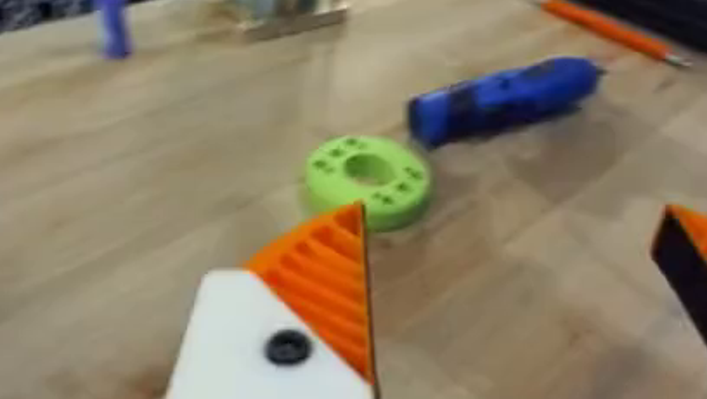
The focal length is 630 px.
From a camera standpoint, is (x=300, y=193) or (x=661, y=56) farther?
(x=661, y=56)

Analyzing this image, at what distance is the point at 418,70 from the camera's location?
0.61 m

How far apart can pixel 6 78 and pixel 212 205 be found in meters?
0.23

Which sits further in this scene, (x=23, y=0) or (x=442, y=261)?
(x=23, y=0)

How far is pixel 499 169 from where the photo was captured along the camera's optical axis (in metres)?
0.50

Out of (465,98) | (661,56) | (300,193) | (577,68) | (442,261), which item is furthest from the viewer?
(661,56)

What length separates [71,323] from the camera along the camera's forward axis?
35.2 centimetres

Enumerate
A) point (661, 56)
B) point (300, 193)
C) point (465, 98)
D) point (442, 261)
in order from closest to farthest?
point (442, 261) → point (300, 193) → point (465, 98) → point (661, 56)

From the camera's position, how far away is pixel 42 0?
1.47m

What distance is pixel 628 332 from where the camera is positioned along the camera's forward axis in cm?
39.3

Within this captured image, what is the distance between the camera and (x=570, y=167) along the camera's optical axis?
1.698 ft

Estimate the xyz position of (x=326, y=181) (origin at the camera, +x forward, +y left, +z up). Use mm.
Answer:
(435, 18, 13)

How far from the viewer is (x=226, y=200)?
43.9cm

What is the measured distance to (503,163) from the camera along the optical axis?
1.676ft

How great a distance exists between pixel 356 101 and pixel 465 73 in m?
0.13

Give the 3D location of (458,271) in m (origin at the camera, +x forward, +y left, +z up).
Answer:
(0.414, -0.069, -0.047)

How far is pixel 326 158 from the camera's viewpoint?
455 mm

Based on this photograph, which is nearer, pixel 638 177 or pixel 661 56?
pixel 638 177

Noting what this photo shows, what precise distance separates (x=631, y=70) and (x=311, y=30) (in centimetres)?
34.5

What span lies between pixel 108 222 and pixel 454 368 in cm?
23.6

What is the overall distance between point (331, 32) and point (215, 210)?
29.6 cm

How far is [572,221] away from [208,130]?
0.943 ft

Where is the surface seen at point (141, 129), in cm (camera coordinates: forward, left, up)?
(49.1, 16.4, 5.4)
